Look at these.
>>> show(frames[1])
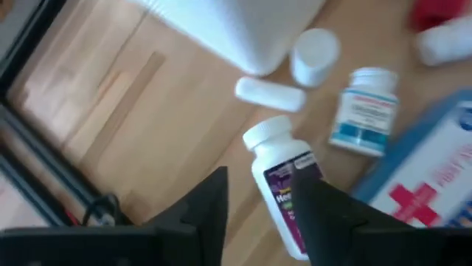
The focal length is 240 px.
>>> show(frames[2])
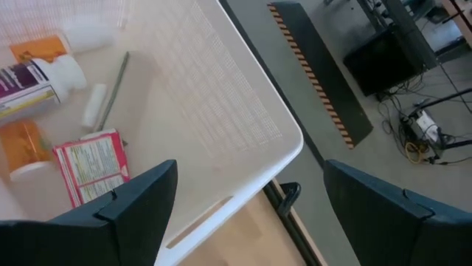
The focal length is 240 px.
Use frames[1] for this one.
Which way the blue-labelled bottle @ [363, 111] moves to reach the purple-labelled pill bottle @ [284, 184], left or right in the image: left.
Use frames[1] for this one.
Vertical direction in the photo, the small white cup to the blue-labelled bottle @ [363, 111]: down.
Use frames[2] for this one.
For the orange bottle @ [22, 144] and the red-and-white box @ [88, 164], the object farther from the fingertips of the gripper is the orange bottle.
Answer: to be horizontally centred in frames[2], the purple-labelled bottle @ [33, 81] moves right.
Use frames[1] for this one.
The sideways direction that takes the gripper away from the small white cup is left.
